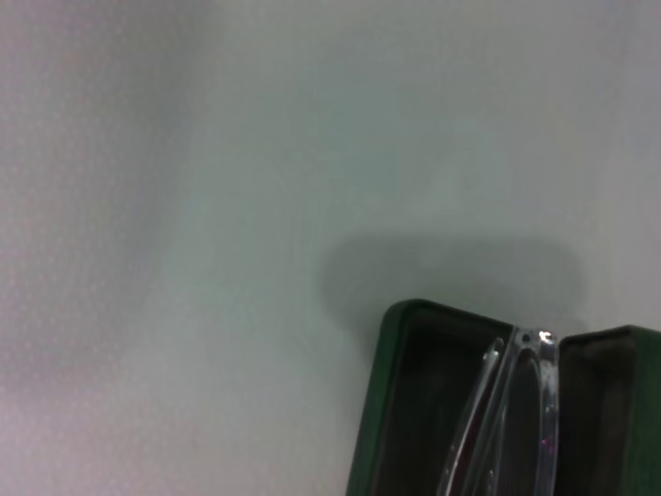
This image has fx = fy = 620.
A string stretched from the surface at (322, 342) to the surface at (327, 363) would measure 8 mm.
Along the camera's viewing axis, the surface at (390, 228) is 243 mm out.
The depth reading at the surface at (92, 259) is 210 mm.
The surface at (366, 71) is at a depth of 249 mm.
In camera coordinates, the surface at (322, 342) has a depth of 230 mm.
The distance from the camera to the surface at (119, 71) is 222 mm.
